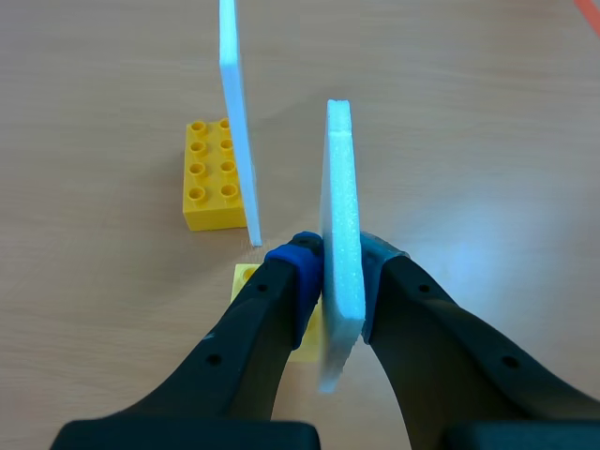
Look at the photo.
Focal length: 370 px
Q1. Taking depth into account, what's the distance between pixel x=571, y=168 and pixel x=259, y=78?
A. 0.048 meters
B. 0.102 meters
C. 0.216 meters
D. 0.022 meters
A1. C

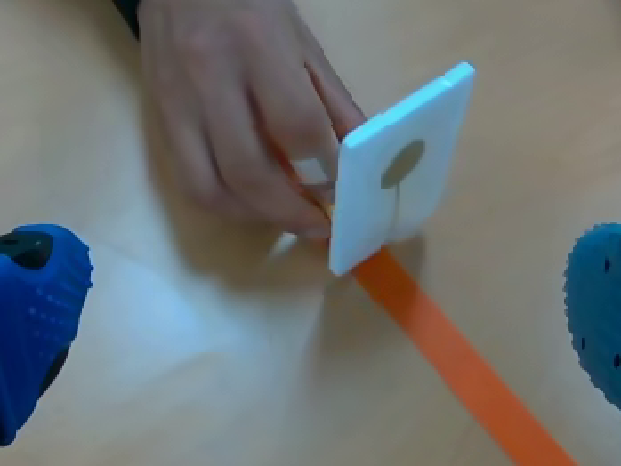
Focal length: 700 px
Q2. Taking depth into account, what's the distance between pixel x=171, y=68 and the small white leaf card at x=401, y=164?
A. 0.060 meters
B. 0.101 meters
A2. B

